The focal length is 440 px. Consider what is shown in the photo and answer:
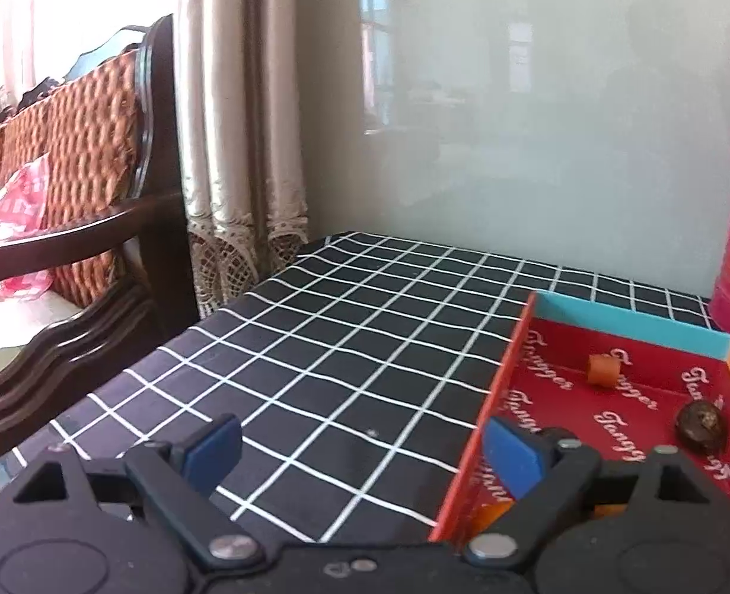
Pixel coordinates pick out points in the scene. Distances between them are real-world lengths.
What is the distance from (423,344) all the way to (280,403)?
0.406ft

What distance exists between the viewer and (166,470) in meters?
0.079

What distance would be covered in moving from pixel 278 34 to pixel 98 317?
0.498 meters

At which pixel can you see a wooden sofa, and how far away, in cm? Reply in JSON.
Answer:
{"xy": [50, 244], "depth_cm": 45.6}

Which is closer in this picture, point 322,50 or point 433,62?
point 433,62

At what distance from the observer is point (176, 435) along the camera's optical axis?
0.825ft

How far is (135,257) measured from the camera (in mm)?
639

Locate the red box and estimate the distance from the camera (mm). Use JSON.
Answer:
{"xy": [642, 405], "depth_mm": 257}

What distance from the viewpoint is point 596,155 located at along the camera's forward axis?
455 mm

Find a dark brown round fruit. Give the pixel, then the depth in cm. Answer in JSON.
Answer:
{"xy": [701, 426], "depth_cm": 20.5}

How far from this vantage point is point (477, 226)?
1.847 feet

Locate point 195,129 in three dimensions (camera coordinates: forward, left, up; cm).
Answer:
(53.3, 22.7, 22.7)

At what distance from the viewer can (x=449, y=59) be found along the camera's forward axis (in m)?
0.500

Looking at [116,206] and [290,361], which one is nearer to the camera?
[290,361]

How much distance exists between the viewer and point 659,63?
372 millimetres

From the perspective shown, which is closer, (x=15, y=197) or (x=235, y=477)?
(x=235, y=477)

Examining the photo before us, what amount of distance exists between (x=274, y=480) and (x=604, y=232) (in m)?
0.464

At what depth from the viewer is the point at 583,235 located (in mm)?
495

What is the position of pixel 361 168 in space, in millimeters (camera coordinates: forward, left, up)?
(618, 5, 184)

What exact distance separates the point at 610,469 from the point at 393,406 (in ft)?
0.662
